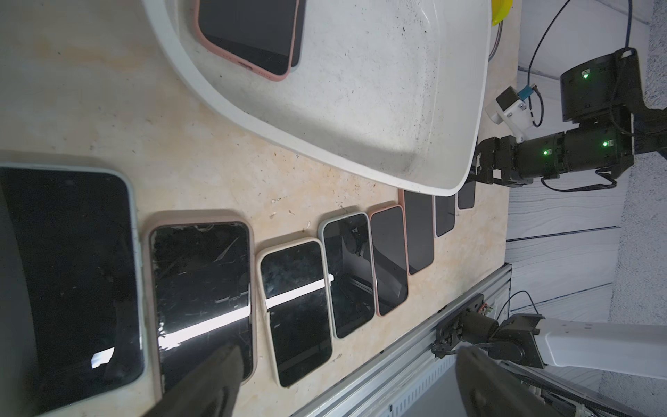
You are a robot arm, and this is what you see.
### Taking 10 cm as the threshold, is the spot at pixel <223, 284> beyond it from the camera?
Yes.

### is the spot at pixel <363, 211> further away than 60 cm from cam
No.

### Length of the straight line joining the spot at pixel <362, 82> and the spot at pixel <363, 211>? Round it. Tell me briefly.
Looks like 15 cm.

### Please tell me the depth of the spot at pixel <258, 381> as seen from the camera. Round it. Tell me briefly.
I'd estimate 24 cm.

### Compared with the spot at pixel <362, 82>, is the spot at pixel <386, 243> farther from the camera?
Yes.

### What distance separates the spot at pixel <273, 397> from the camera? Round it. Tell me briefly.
It's about 26 cm away.

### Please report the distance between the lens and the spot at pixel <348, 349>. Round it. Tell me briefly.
Maybe 32 cm.

